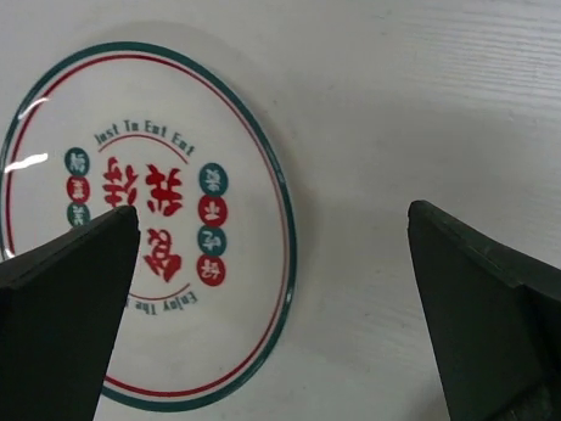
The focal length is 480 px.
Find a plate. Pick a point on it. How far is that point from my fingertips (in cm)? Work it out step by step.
Where the fingertips would meet: at (272, 214), depth ≈ 14.9 cm
Plate: at (129, 123), depth ≈ 27.2 cm
Forward = object depth - fingertip depth = 27.2 - 14.9 = 12.3 cm
Right of the fingertips ≈ -8.5 cm
Down from the fingertips ≈ -3.5 cm
Straight-line distance = √(forward² + right² + down²) = √(12.3² + (-8.5)² + (-3.5)²) = 15.4 cm
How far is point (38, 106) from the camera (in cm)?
28.8
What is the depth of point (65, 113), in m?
0.28
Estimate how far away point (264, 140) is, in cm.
24.4
